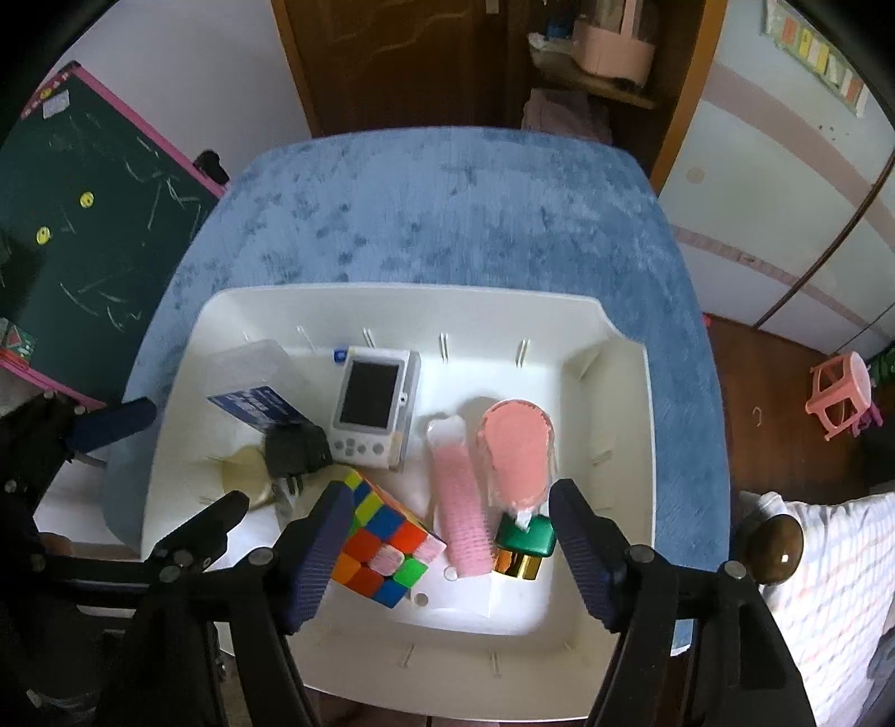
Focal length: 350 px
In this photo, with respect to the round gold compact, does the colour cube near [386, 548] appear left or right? right
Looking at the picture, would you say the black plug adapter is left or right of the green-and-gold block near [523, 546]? left
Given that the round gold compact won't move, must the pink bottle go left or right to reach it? left
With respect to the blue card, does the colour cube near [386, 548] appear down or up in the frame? down
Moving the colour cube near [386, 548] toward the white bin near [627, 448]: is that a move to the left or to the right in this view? right
